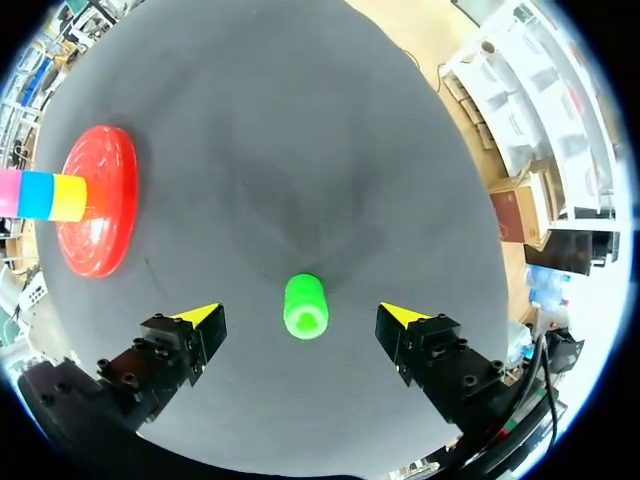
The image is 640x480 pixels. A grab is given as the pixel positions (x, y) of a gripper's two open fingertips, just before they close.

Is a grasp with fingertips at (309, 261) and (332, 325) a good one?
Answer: Yes

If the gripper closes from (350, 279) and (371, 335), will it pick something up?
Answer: No

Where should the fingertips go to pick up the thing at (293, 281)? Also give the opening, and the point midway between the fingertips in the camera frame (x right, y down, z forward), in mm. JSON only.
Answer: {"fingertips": [[271, 299], [340, 297]], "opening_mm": 47, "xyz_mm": [-1, 43, 136]}

